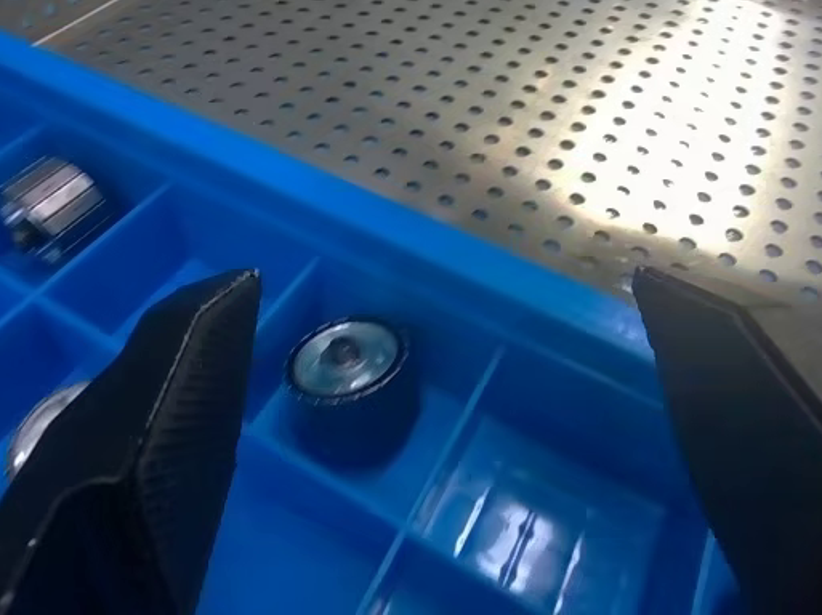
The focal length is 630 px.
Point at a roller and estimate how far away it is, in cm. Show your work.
Location: (345, 373)
Edge pixels: (346, 317), (360, 467)
Apparent span = sqrt((360 - 346)**2 + (467 - 317)**2) = 151 px
True span ~ 4.0 cm
Depth = focal length * true span / apparent span = 630 * 4.0 / 151 = 16.7 cm
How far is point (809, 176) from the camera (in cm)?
27.1
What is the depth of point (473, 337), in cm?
16.2
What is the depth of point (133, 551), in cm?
6.1
